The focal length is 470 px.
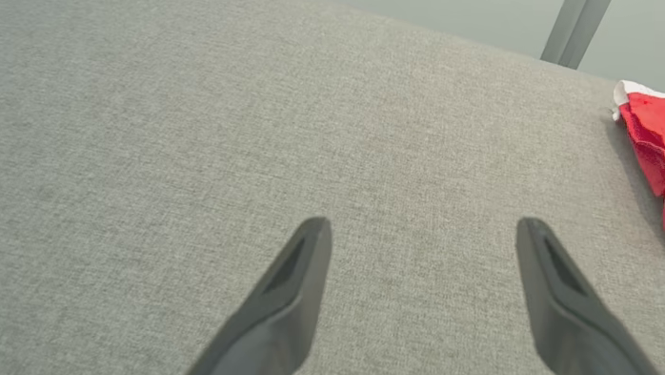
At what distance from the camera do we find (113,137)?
25.2 centimetres

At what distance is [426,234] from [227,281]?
3.64 inches

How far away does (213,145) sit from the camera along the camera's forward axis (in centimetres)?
25.4

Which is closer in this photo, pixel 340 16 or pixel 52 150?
pixel 52 150

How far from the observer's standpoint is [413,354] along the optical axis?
0.178 metres

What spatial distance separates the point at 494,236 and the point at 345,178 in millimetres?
83

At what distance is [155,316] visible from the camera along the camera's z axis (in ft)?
0.605

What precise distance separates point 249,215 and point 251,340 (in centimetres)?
14.8

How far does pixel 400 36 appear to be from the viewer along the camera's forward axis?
40.2cm

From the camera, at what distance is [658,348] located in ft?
0.602

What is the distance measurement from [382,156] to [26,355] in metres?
0.178

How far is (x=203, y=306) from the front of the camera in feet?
0.617

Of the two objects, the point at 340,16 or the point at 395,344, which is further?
the point at 340,16

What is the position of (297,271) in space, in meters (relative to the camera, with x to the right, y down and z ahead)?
(-0.006, 0.015, 0.088)

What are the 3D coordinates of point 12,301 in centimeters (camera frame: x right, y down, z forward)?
(-11.6, 4.2, 18.6)

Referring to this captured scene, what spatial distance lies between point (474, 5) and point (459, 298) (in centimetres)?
62.6

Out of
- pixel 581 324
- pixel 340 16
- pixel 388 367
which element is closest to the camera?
pixel 581 324

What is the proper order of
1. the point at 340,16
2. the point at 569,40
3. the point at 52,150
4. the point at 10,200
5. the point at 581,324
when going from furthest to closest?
1. the point at 569,40
2. the point at 340,16
3. the point at 52,150
4. the point at 10,200
5. the point at 581,324

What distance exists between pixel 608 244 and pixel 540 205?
1.62 inches

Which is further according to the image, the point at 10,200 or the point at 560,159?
the point at 560,159

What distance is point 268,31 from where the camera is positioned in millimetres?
366

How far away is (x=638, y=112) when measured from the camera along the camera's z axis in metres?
0.282

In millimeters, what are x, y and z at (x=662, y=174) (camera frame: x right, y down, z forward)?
(198, -9, 249)
